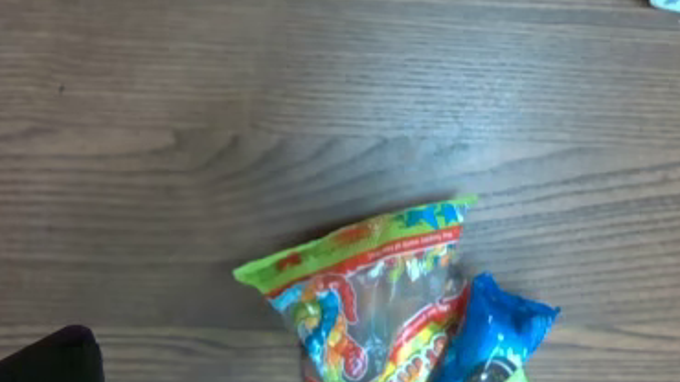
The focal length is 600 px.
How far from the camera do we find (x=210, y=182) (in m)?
0.389

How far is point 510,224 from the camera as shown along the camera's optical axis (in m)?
0.388

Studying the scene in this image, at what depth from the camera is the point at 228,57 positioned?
38.6cm

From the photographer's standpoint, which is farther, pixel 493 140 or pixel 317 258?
pixel 493 140

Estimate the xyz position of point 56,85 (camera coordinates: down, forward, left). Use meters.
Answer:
(-0.066, 0.387, 0.175)

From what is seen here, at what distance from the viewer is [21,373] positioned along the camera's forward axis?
84 mm

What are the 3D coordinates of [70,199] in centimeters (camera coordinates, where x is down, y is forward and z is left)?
(0.4, 39.0, 16.5)

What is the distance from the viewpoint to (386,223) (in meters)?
0.347

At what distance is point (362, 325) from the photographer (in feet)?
1.100

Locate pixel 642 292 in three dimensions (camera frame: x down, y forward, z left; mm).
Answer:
(70, 389, -205)

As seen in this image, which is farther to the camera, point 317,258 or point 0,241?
point 0,241

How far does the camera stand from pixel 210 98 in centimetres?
38.7

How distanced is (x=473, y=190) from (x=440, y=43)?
99 mm

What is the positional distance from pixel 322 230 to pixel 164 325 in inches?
4.49

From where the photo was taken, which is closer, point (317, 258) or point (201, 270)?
point (317, 258)

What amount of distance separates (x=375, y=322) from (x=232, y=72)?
0.589 ft

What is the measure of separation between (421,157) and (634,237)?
0.156m

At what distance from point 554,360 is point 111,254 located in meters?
0.293

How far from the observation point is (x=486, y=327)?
338mm

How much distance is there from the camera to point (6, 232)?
0.391 m

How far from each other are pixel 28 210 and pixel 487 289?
285mm
